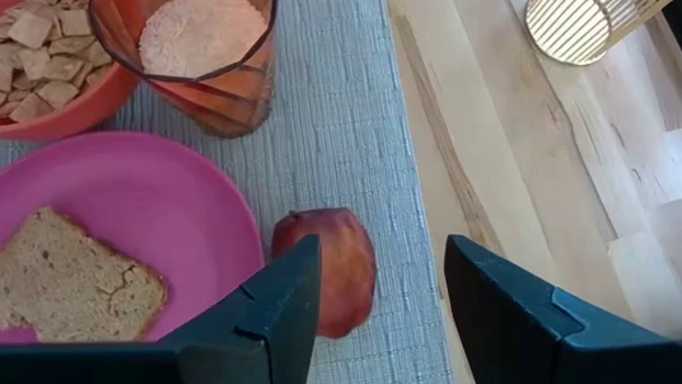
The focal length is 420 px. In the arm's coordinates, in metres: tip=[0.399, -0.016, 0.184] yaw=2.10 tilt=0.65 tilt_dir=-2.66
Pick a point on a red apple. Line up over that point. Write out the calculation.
Red apple: pixel (332, 266)
Spot straight below the gripper: (364, 288)
Gap right in the picture ~ -0.017 m
Gap up in the picture ~ 0.011 m
Picture right, in the arm's axes = (cos(yaw), sin(yaw)) = (cos(2.10), sin(2.10)) = (-0.505, 0.863)
Picture up, in the arm's axes = (-sin(yaw), cos(yaw)) = (-0.863, -0.505)
Move = gap right * picture right + gap up * picture up = -0.017 * (-0.505, 0.863) + 0.011 * (-0.863, -0.505) = (-0.001, -0.020) m
Goal = tip + move = (0.399, -0.016) + (-0.001, -0.020) = (0.398, -0.036) m
Length of the move = sqrt((-0.001)**2 + (-0.020)**2) = 0.02002 m
Lined up already (within 0.02 m)? 0.02002 >= 0.02, so no
